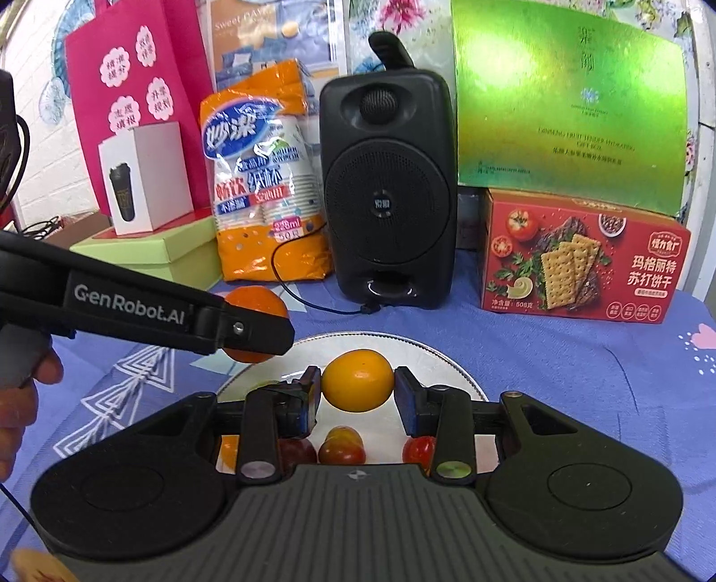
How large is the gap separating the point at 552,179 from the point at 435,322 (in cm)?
18.4

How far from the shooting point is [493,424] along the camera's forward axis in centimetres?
8.5

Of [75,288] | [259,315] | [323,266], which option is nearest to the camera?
[75,288]

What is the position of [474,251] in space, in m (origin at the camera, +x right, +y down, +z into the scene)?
(0.148, -0.050, 0.406)

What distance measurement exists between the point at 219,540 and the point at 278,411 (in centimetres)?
5.3

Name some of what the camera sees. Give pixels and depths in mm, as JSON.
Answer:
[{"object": "yellow fruit", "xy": [358, 380], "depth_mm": 127}]

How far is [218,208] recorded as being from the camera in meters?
0.36

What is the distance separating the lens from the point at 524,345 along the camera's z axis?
0.858 ft

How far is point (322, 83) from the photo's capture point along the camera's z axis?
348mm

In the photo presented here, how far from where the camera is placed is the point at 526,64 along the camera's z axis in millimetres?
229

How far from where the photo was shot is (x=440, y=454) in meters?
0.06

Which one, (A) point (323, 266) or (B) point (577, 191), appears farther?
(A) point (323, 266)

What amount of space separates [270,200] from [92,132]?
39.3cm

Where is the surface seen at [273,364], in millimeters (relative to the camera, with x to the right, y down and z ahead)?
(-67, 58, 254)

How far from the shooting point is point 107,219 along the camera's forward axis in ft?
1.79

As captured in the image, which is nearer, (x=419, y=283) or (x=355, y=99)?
(x=355, y=99)

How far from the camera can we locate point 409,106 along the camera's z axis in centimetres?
24.3

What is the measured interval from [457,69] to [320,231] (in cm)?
23.4
